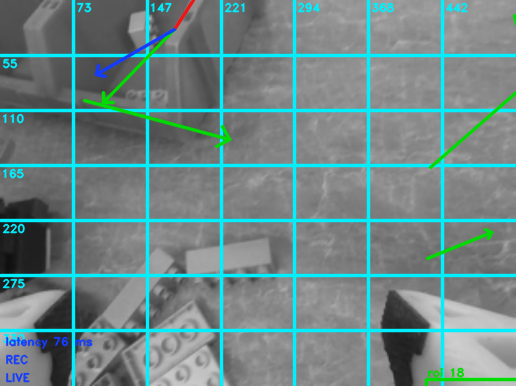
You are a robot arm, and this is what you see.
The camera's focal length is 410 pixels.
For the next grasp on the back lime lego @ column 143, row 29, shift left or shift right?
I'd say left.
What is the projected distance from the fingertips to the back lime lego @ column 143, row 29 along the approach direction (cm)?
40.5 cm in the pointing direction.
